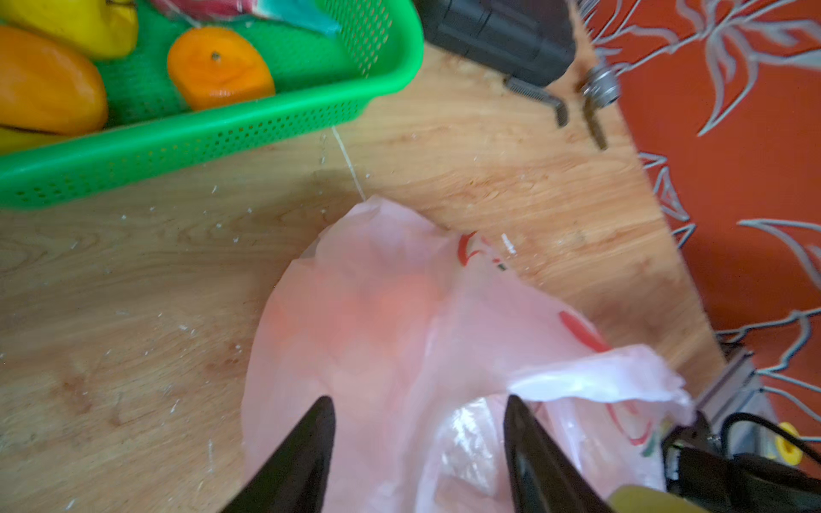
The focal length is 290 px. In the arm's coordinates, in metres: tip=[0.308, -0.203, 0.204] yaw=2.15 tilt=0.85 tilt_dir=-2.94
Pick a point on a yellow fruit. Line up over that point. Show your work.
Yellow fruit: at (95, 25)
Where the gripper would land: (333, 369)
Offset right in the picture ≈ -0.191 m
Offset up in the picture ≈ 0.222 m
Picture right, in the arm's axes = (cos(yaw), sin(yaw)) = (cos(2.15), sin(2.15)) = (-0.547, 0.837)
Picture up, in the arm's axes = (-sin(yaw), cos(yaw)) = (-0.837, -0.547)
Move = offset right × picture right + offset up × picture up = -0.191 × (-0.547, 0.837) + 0.222 × (-0.837, -0.547) = (-0.081, -0.281) m
Goal = tip + move = (0.308, -0.203) + (-0.081, -0.281) = (0.227, -0.484) m
Length of the move = √((-0.081)² + (-0.281)²) = 0.292 m
Already lined up (within 0.02 m)? 0.292 ≥ 0.02, so no
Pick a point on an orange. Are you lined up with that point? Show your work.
Orange: at (218, 70)
Where the gripper would land: (333, 369)
Offset right in the picture ≈ -0.116 m
Offset up in the picture ≈ 0.216 m
Picture right, in the arm's axes = (cos(yaw), sin(yaw)) = (cos(2.15), sin(2.15)) = (-0.547, 0.837)
Picture up, in the arm's axes = (-sin(yaw), cos(yaw)) = (-0.837, -0.547)
Move = offset right × picture right + offset up × picture up = -0.116 × (-0.547, 0.837) + 0.216 × (-0.837, -0.547) = (-0.117, -0.215) m
Goal = tip + move = (0.308, -0.203) + (-0.117, -0.215) = (0.191, -0.418) m
Length of the move = √((-0.117)² + (-0.215)²) = 0.245 m
Lined up (within 0.02 m)? 0.245 ≥ 0.02, so no
